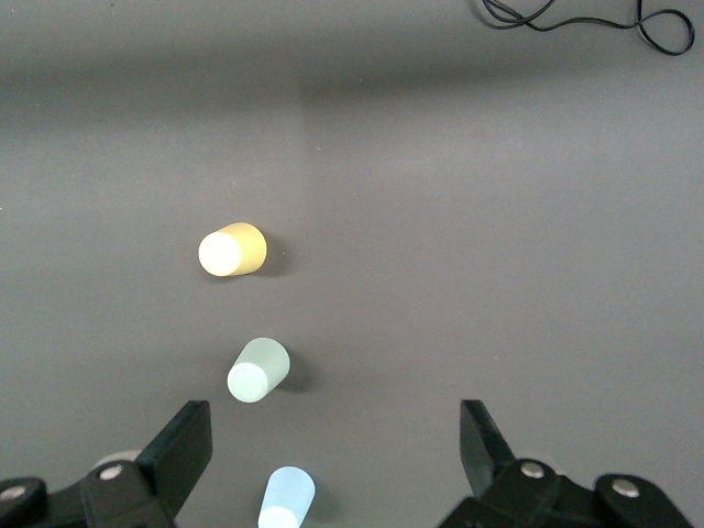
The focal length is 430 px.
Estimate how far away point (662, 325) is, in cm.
59.9
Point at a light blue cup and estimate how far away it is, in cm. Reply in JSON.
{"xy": [289, 494], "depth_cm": 62.0}
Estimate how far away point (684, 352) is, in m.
0.602
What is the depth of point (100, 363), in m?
0.670
